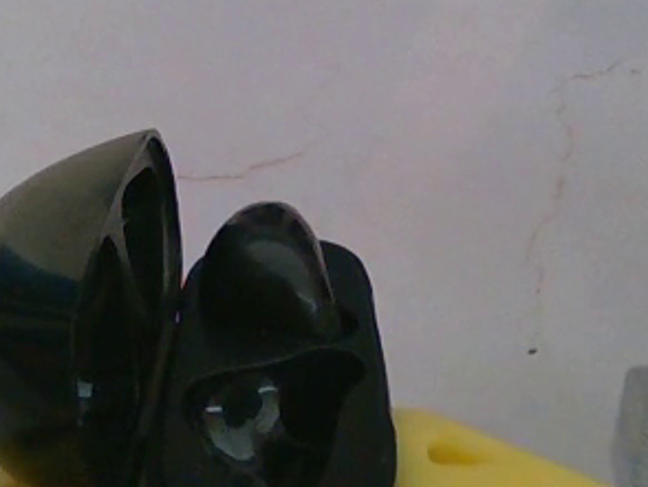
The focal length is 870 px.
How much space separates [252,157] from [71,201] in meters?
0.280

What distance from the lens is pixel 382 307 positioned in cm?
31.9

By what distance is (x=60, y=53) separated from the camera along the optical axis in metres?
0.361

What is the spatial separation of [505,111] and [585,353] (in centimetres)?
14.0

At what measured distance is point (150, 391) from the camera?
7.7cm

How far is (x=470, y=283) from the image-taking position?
340mm

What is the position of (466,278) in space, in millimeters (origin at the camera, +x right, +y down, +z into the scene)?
(54, 13, 341)

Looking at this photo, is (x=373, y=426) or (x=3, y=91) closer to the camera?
(x=373, y=426)

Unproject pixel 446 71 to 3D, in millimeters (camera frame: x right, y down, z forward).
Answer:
(61, -87, 434)

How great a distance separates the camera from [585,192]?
400 millimetres

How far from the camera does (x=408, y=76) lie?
0.424 meters

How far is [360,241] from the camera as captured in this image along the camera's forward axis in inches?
13.33

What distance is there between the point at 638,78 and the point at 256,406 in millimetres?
456

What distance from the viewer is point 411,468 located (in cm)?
7.6

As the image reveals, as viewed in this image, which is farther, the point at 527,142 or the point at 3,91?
the point at 527,142

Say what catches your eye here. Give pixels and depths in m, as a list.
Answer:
- open charging case [272,457]: 0.075 m

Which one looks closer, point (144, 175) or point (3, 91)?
point (144, 175)

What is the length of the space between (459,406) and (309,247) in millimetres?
225
